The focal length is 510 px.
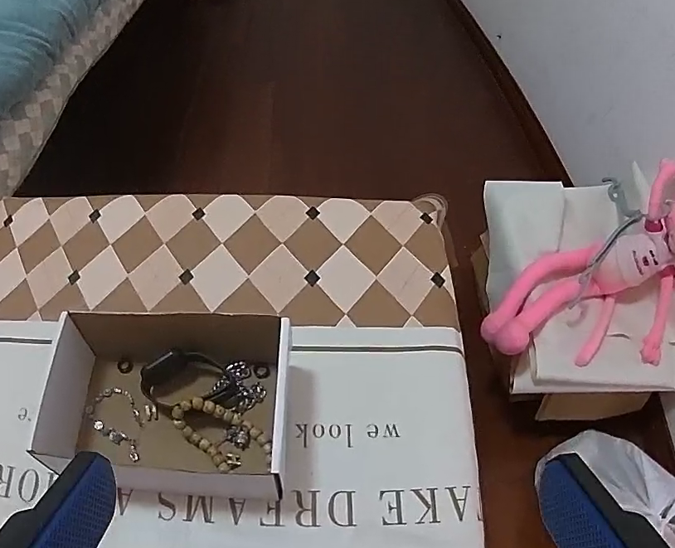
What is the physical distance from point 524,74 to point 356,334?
1281 millimetres

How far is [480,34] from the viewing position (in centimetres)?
170.2

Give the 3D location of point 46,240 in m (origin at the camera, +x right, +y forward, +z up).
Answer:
(-0.319, 0.497, 0.041)

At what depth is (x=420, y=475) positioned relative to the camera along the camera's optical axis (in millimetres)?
369

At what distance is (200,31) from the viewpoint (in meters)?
1.76

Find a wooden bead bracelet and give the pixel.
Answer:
(211, 428)

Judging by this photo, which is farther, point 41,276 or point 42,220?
point 42,220

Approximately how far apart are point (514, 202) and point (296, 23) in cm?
131.8

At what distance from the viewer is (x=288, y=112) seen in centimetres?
141.6

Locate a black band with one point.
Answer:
(173, 370)

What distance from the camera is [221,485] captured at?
31.6cm

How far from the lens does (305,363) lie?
0.43m

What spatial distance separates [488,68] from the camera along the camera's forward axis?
167.6 centimetres

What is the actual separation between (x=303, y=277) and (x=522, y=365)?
412mm

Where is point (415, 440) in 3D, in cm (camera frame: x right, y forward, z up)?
(6.3, 38.7, -13.1)

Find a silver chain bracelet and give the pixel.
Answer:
(115, 411)

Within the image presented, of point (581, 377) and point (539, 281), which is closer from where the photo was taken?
point (581, 377)

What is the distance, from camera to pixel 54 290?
1.499ft

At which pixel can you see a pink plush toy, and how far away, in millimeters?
[621, 270], 757 millimeters

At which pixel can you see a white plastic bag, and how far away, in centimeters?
[629,477], 64.7 centimeters

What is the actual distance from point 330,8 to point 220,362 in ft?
6.28

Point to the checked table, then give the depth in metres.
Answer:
[248,245], 0.502 metres

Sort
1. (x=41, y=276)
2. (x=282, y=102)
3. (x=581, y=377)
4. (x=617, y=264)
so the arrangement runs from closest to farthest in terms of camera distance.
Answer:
1. (x=41, y=276)
2. (x=581, y=377)
3. (x=617, y=264)
4. (x=282, y=102)
